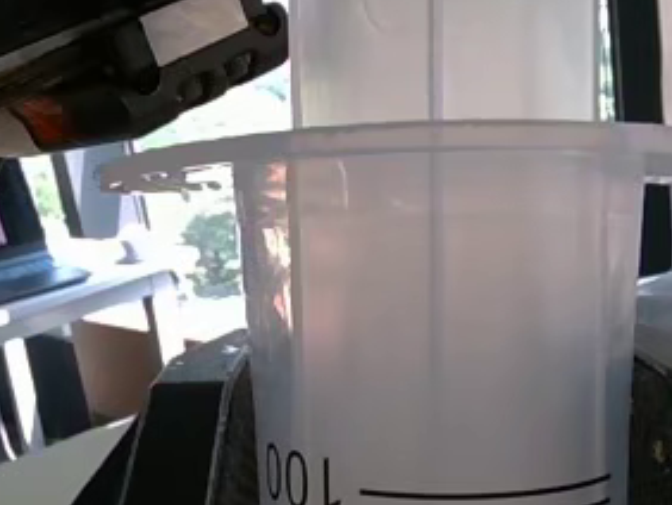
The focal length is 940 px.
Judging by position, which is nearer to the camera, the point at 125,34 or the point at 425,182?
the point at 425,182

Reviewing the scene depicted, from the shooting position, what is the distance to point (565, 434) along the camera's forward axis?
0.076 m

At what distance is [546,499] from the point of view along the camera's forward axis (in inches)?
2.98

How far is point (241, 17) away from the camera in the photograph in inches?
5.37

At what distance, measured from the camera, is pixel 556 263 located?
76mm

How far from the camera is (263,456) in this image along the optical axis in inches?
3.32

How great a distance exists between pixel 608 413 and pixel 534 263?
0.60 inches

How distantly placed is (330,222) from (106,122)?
63mm

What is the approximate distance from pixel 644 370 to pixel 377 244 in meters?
0.027

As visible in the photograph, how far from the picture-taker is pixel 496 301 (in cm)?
7.5

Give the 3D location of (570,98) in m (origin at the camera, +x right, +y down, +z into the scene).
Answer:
(0.021, -0.013, 0.084)

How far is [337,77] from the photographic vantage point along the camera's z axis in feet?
0.279

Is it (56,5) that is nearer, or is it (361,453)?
(361,453)

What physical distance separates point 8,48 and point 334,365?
63 millimetres

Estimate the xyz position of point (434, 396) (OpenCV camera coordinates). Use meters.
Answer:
(0.008, 0.012, 0.075)

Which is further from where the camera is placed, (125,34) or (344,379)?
(125,34)

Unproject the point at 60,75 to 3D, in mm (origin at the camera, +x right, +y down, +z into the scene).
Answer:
(-36, -23, 124)

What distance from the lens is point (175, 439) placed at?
0.076 m

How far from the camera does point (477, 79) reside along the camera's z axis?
0.082m

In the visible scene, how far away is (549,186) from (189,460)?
0.036m
